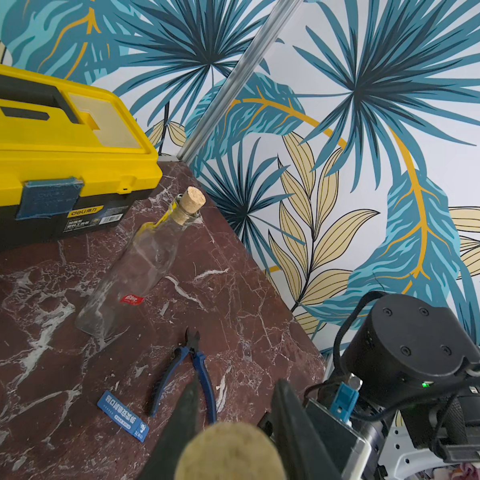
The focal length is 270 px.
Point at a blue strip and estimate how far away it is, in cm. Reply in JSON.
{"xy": [123, 416], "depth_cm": 36.8}
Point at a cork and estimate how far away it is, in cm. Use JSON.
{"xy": [230, 451], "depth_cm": 6.5}
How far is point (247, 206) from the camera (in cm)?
83.3
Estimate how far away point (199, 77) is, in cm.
67.4
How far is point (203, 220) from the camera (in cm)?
74.8
